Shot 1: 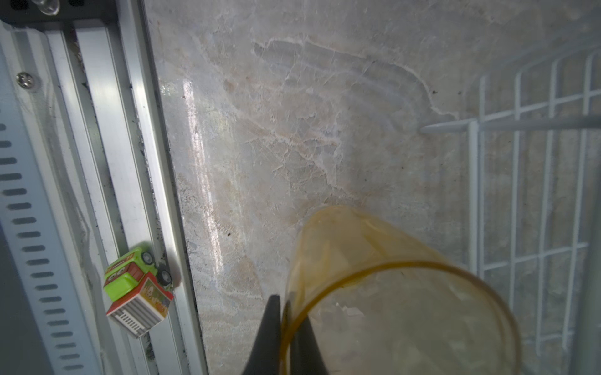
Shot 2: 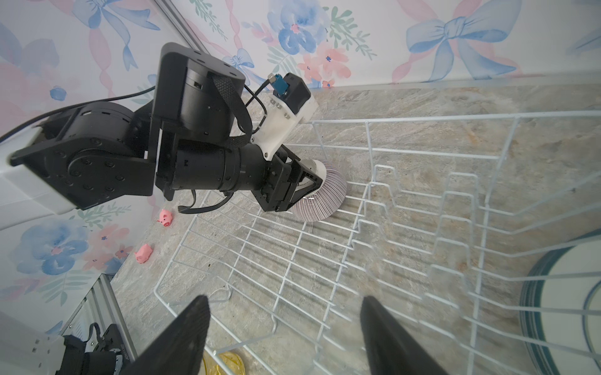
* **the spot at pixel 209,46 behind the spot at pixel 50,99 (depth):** 195 millimeters
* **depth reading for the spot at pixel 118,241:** 666 millimeters
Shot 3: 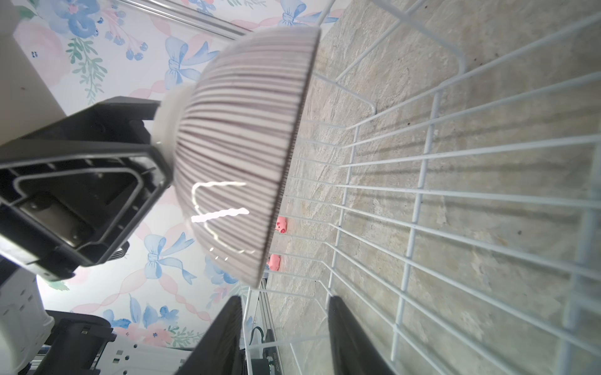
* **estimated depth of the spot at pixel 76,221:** 108 millimeters
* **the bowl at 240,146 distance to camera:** 58 millimeters
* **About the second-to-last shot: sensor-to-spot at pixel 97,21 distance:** 528 millimeters
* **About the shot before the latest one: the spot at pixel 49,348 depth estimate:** 336 millimeters
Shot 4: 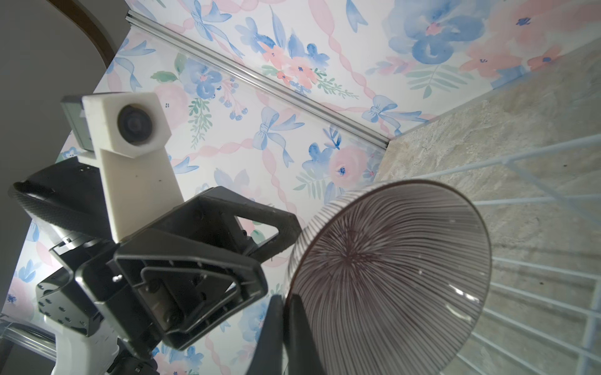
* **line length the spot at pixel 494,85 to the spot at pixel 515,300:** 333 millimeters
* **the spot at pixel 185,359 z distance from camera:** 685 millimeters
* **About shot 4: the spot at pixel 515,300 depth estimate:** 208 millimeters
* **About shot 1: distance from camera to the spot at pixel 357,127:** 165 millimeters
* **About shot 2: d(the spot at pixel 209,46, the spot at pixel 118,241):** 656 millimeters
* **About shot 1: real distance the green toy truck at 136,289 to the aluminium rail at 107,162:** 92 millimeters
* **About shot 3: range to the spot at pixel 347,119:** 345 millimeters
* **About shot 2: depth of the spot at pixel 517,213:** 254 millimeters
